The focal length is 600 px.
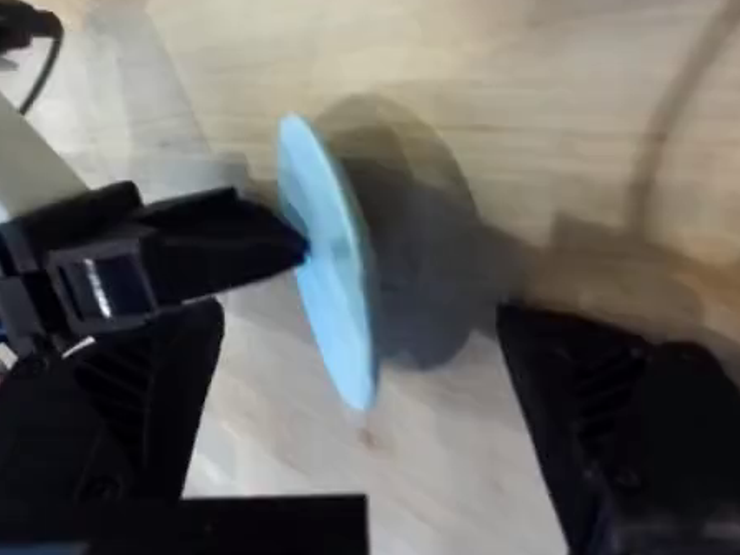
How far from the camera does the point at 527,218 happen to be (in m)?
0.193

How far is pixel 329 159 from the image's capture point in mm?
185

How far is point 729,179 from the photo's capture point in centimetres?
14.8

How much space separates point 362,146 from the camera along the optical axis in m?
0.238

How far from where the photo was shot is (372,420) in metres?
0.289

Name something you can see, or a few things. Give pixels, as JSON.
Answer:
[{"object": "plate", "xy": [329, 263]}]

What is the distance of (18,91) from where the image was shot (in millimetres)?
536

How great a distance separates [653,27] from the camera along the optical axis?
15.0 centimetres

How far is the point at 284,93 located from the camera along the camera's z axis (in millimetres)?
262

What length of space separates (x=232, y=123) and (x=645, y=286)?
21.1 cm

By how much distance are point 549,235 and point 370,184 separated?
7.9 centimetres

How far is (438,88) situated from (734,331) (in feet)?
0.375

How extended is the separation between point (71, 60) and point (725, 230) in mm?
435

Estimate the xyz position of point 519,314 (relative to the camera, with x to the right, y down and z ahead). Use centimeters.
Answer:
(4.9, 1.2, 19.9)

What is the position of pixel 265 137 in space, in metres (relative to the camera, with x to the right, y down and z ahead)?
(-0.050, -0.066, 0.284)

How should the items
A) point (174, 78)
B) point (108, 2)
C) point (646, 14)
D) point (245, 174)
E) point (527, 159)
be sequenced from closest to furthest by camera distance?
point (646, 14) < point (527, 159) < point (245, 174) < point (174, 78) < point (108, 2)

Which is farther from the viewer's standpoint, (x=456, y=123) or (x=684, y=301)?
(x=456, y=123)

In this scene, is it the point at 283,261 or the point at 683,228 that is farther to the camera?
the point at 283,261
